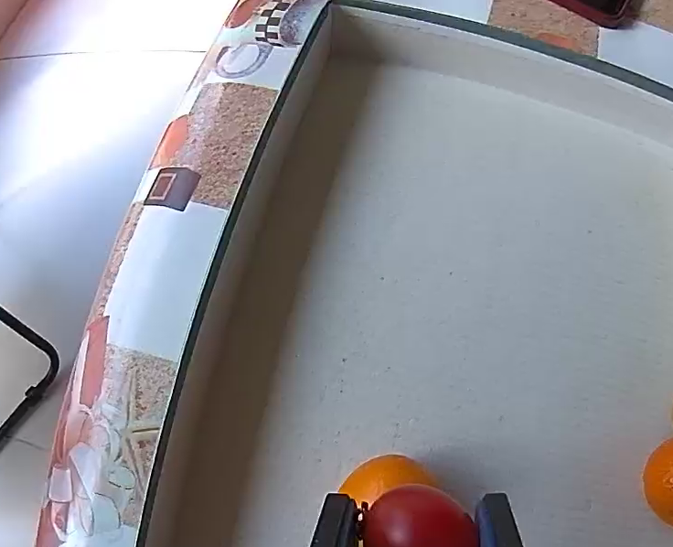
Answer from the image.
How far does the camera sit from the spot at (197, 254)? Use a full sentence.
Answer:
Along the camera's viewing axis, the spot at (197, 254) is 22.7 cm out.
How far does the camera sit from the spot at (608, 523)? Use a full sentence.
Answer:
Along the camera's viewing axis, the spot at (608, 523) is 18.2 cm out.
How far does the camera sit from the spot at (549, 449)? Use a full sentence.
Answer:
Along the camera's viewing axis, the spot at (549, 449) is 19.3 cm out.
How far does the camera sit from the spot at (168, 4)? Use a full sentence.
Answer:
Along the camera's viewing axis, the spot at (168, 4) is 106.8 cm out.
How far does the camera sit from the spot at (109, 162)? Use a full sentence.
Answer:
Along the camera's viewing axis, the spot at (109, 162) is 93.1 cm out.
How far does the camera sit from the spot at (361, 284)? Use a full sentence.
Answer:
Along the camera's viewing axis, the spot at (361, 284) is 21.9 cm out.
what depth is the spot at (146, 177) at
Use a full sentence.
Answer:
In camera coordinates, the spot at (146, 177) has a depth of 25.6 cm.
